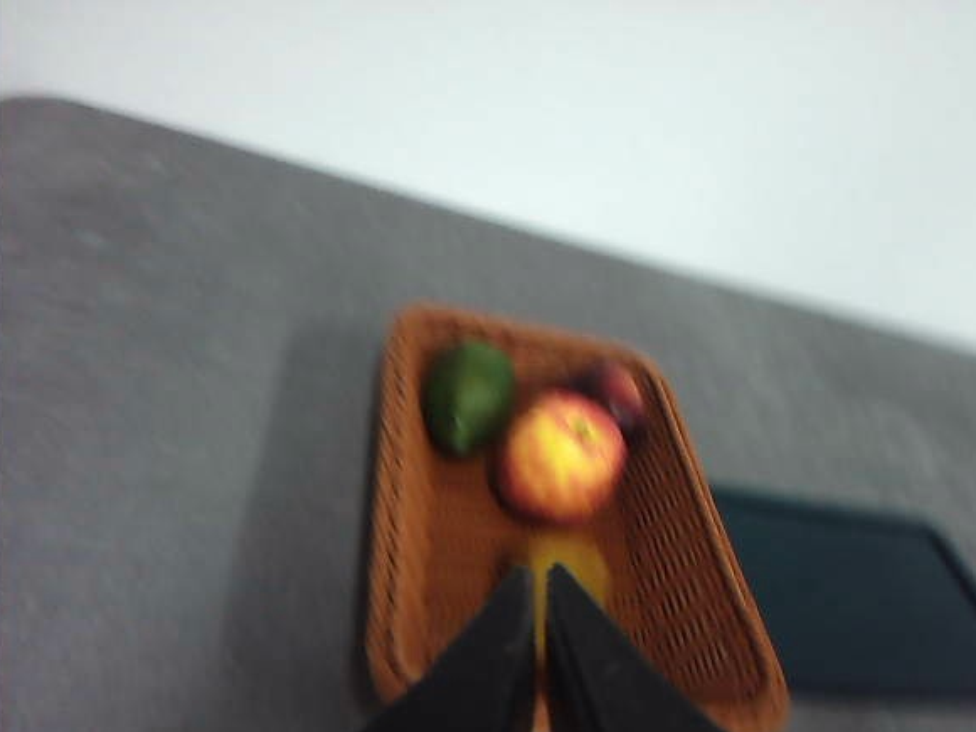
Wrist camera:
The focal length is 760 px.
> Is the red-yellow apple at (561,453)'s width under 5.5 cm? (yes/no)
No
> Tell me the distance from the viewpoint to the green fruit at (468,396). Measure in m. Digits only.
0.447
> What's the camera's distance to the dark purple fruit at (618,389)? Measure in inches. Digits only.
18.8
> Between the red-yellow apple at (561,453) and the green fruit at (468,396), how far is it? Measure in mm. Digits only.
70
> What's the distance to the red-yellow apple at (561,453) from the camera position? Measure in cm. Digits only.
41.5
